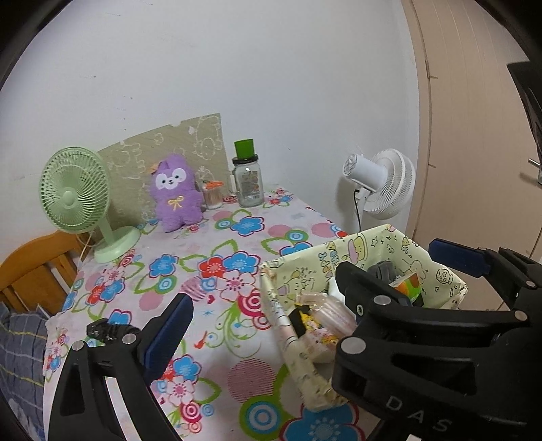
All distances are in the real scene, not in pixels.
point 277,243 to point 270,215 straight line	125 millimeters
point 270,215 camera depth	529 millimeters
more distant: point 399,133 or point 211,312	point 399,133
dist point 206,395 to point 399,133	1221 millimeters
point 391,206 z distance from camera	644 millimeters
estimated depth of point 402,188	597 millimeters
